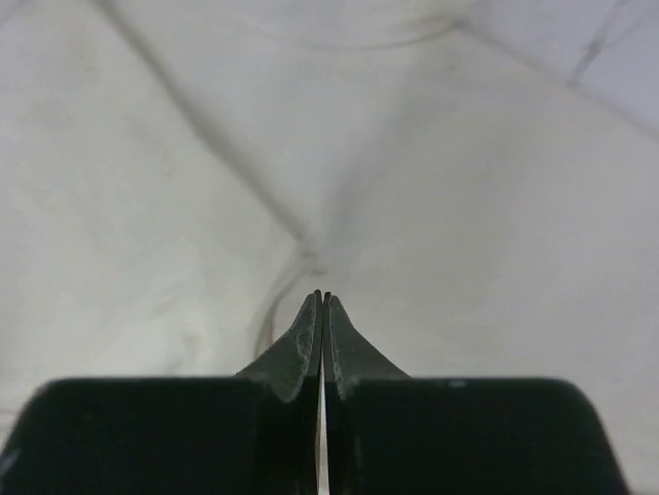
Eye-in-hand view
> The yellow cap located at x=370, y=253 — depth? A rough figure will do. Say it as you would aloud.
Not found.
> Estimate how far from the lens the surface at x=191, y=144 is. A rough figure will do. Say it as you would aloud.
Fifteen centimetres.
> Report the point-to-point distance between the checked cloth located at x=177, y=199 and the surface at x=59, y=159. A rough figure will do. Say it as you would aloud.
Not in the image.
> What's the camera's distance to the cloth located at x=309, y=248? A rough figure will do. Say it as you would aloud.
Seventeen centimetres.
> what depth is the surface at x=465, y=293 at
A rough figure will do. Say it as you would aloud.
Nineteen centimetres.
